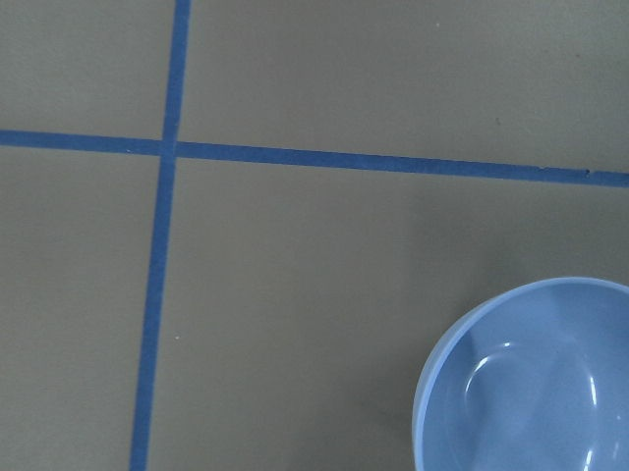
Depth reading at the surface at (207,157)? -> 283 millimetres
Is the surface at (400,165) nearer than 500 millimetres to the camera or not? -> Yep
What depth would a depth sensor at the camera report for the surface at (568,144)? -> 293 millimetres
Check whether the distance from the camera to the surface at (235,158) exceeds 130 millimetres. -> Yep
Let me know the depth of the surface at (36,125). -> 280 millimetres
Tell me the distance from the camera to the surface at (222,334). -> 275 millimetres
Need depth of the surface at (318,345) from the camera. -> 277 millimetres
